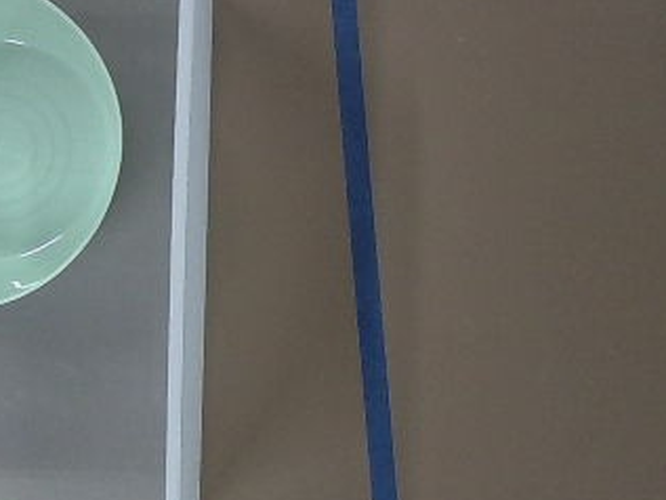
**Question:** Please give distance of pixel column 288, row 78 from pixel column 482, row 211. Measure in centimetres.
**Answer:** 9.2

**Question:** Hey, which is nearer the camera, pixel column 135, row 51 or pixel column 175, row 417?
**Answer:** pixel column 175, row 417

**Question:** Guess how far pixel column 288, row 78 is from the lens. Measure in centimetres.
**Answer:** 38.2

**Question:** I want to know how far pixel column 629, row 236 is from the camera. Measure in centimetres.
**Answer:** 38.2

